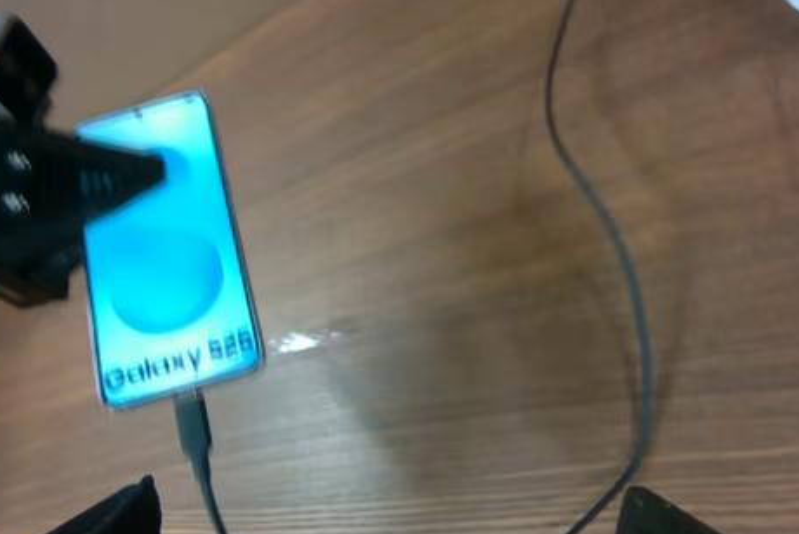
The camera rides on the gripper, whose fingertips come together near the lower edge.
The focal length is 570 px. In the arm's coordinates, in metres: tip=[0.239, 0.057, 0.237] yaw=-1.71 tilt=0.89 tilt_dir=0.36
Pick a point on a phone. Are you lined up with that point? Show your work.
Phone: at (174, 315)
Spot straight below the gripper: (625, 504)
Error right in the picture ≈ -0.142 m
Error up in the picture ≈ 0.074 m
Picture right, in the arm's axes = (cos(yaw), sin(yaw)) = (cos(-1.71), sin(-1.71)) = (-0.139, -0.990)
Picture up, in the arm's axes = (-sin(yaw), cos(yaw)) = (0.990, -0.139)
Move = error right × picture right + error up × picture up = -0.142 × (-0.139, -0.990) + 0.074 × (0.990, -0.139) = (0.093, 0.130) m
Goal = tip + move = (0.239, 0.057) + (0.093, 0.130) = (0.332, 0.187) m
Length of the move = √(0.093² + 0.130²) = 0.160 m
Lined up (within 0.02 m)? 0.160 ≥ 0.02, so no
